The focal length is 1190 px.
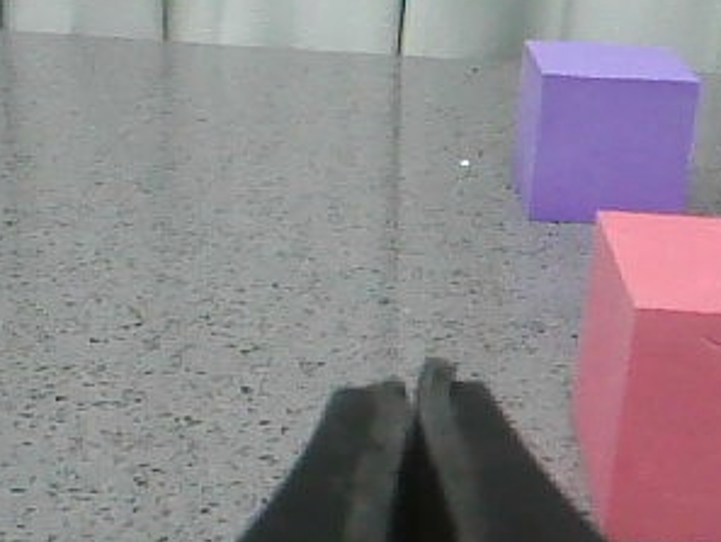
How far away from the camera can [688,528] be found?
275 mm

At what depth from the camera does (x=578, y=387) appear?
32.1 cm

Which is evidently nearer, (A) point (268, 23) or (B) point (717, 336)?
(B) point (717, 336)

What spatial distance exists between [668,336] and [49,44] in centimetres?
52.5

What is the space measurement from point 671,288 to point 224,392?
131 mm

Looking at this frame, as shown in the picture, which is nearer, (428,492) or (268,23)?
(428,492)

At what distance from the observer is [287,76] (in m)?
0.66

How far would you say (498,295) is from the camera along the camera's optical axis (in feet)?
1.31

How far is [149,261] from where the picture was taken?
41.3 cm

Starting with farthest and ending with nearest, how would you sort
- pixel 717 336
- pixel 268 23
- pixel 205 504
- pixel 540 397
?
pixel 268 23, pixel 540 397, pixel 205 504, pixel 717 336

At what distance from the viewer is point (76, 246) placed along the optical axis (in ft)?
1.39

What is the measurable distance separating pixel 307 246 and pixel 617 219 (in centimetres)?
15.6

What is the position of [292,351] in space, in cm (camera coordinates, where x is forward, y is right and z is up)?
(35.8, -2.0, -2.4)

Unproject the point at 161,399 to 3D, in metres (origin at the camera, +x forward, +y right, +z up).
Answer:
(0.328, -0.054, -0.035)

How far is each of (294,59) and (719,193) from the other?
0.29 metres

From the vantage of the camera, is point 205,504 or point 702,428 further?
point 205,504

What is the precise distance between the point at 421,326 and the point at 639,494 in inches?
4.63

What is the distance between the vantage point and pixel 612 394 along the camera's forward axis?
0.902ft

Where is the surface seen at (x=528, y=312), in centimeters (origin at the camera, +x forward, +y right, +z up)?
(39.0, 5.5, -1.3)

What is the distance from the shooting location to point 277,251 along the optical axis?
1.401 ft

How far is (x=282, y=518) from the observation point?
0.09 meters

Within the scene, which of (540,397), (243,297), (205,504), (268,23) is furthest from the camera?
(268,23)
